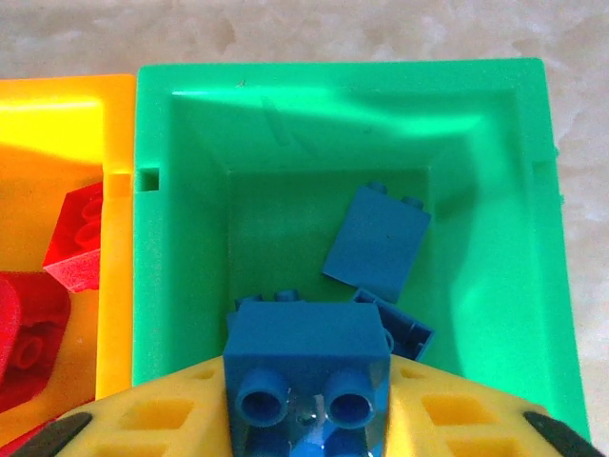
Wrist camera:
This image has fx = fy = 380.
> Which is closest to the gripper fingers — the orange-yellow bin at pixel 57,124 or the small blue studded brick at pixel 306,347?
the small blue studded brick
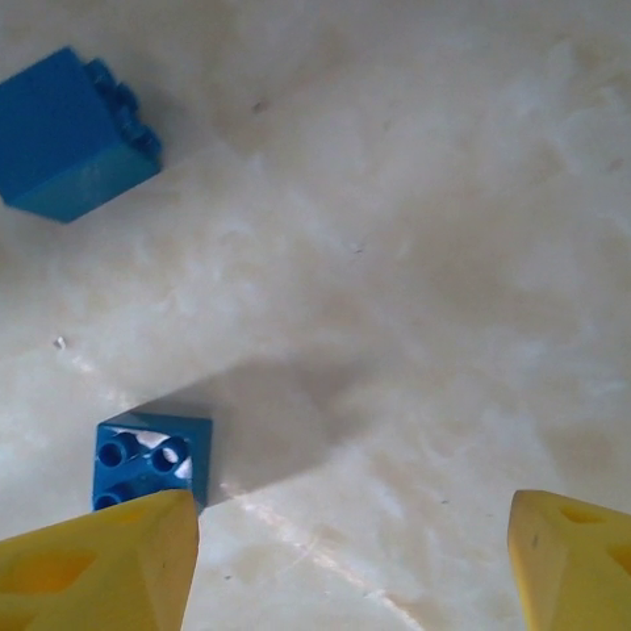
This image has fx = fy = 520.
> Which is closest to the gripper fingers — the bigger blue brick at pixel 58,132 or the small blue brick at pixel 150,460?
the small blue brick
